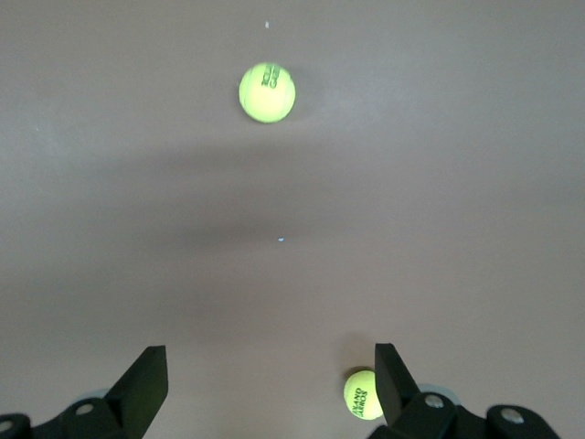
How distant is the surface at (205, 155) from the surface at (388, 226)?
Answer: 11 in
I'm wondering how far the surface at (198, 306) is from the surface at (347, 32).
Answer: 17 in
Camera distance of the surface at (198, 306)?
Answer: 21 in
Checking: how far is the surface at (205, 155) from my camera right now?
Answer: 19 in
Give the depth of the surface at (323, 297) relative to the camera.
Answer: 21 in
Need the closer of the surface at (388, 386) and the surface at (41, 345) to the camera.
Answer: The surface at (388, 386)
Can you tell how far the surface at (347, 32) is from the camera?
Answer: 17 in
